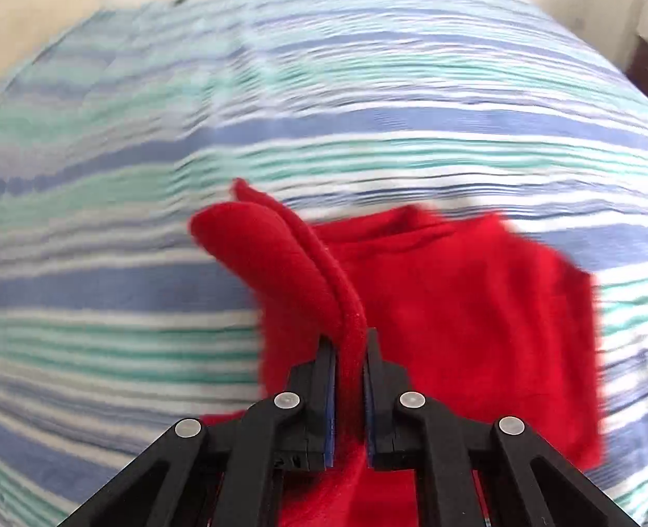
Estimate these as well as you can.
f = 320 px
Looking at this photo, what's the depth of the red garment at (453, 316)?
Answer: About 22.0 cm.
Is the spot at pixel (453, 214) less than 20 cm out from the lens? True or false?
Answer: False.
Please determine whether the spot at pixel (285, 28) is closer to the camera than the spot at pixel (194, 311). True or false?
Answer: False.
